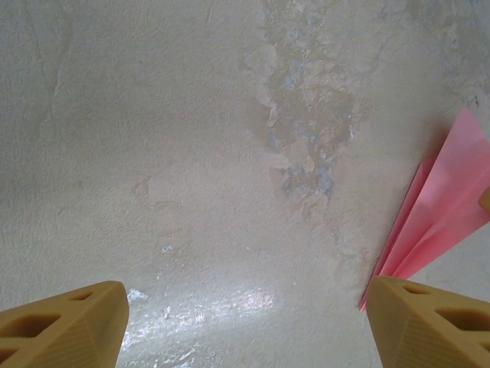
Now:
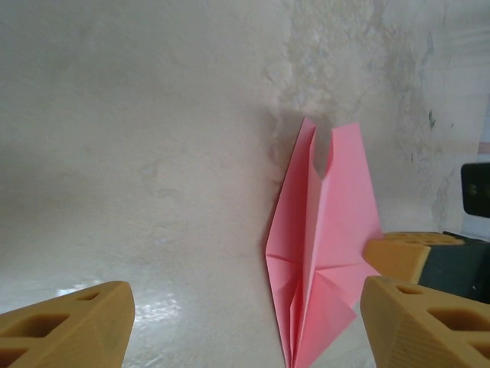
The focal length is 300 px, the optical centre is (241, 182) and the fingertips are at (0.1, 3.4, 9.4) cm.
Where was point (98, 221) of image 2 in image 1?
[103, 242]
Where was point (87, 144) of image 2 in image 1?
[78, 179]
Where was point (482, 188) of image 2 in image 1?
out of view
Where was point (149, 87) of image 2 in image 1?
[121, 115]
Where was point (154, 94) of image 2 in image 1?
[127, 120]
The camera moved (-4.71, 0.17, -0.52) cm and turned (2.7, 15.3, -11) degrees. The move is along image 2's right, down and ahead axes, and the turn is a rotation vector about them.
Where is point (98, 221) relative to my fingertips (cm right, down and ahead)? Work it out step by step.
Match in image 1: (103, 242)
Lens distortion: small
With the camera's turn undone = (103, 242) rotated by (-2.7, -15.3, 11) degrees = (-26, 228)
Disparity in x = -26 - 98 = -124 px
Pixels from centre = -26 - 241 = -267 px
Depth = (focal length * move right - pixels from centre * move ahead) / disparity = (300 * (-4.71) - (-267) * (-0.52)) / (-124) = (-1413 - 138.84) / (-124) = -1551.84 / (-124) = 12.5 cm
Right of the camera = (x - centre x) * depth / focal length = (98 - 241) * 12.5 / 300 = -6.0 cm
Down from the camera = (y - centre y) * depth / focal length = (221 - 182) * 12.5 / 300 = 1.6 cm
From the fingertips = (right, down, depth) - fingertips = (-6.0, 1.6, 12.5) - (0.1, 3.4, 9.4) = (-6.1, -1.8, 3.1) cm
Between the fingers? no
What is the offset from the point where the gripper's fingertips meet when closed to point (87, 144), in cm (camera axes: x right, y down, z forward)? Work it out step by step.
Match in image 1: (78, 179)
Lens distortion: small
With the camera's turn undone = (78, 179) rotated by (-2.7, -15.3, 11) degrees = (-43, 148)
Disparity in x = -43 - 87 = -130 px
Pixels from centre = -43 - 241 = -284 px
Depth = (focal length * move right - pixels from centre * move ahead) / disparity = (300 * (-4.71) - (-284) * (-0.52)) / (-130) = (-1413 - 147.68) / (-130) = -1560.68 / (-130) = 12.0 cm
Right of the camera = (x - centre x) * depth / focal length = (87 - 241) * 12.0 / 300 = -6.2 cm
Down from the camera = (y - centre y) * depth / focal length = (144 - 182) * 12.0 / 300 = -1.5 cm
From the fingertips = (right, down, depth) - fingertips = (-6.2, -1.5, 12.0) - (0.1, 3.4, 9.4) = (-6.3, -4.9, 2.6) cm
Between the fingers? no
